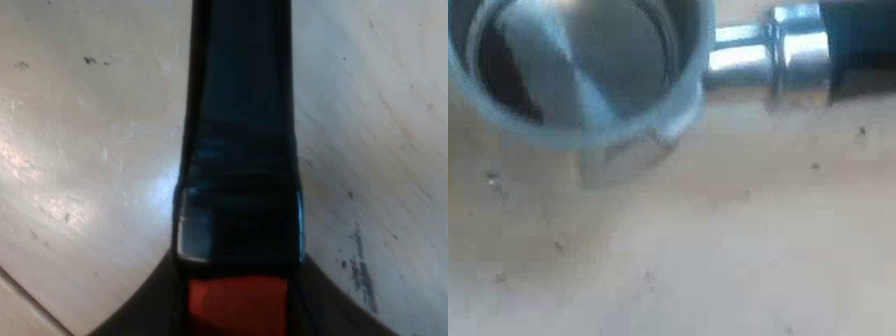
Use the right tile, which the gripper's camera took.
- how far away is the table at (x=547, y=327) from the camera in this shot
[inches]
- 10.5 in
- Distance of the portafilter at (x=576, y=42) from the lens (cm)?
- 22.6 cm
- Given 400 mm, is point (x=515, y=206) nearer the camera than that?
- yes
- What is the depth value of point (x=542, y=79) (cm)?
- 22.2 cm
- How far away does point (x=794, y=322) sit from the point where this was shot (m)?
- 0.283 m
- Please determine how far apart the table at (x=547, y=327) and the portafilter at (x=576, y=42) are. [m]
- 0.086 m
